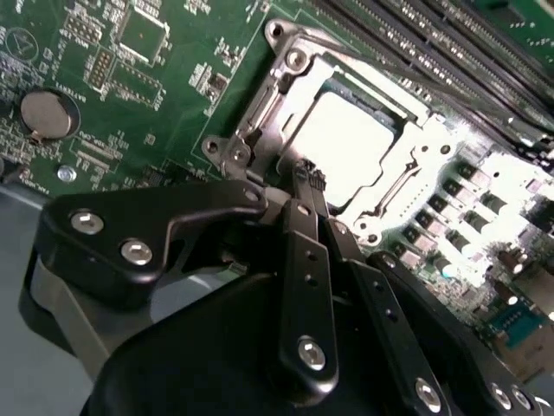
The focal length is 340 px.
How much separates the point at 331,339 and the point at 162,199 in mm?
55

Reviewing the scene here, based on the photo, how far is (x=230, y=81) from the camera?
0.145 m

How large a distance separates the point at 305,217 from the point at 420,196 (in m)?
0.083

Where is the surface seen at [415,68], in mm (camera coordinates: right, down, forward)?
(59, -58, 144)

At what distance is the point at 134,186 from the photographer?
164 millimetres

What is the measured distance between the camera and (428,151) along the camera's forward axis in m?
0.158

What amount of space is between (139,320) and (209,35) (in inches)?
4.52

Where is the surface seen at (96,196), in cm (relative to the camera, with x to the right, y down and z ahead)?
(-4.2, -0.2, 8.0)

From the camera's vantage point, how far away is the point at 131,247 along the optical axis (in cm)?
7.2

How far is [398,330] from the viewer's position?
8.0 centimetres

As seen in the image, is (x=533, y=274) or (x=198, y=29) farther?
(x=533, y=274)

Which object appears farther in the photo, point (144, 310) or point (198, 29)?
point (198, 29)

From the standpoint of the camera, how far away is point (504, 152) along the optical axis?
164mm

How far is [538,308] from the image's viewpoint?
0.182 meters

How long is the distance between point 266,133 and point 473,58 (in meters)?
0.093

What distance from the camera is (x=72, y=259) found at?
67 mm

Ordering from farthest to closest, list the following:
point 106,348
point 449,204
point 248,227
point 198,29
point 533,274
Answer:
point 533,274 → point 449,204 → point 198,29 → point 248,227 → point 106,348
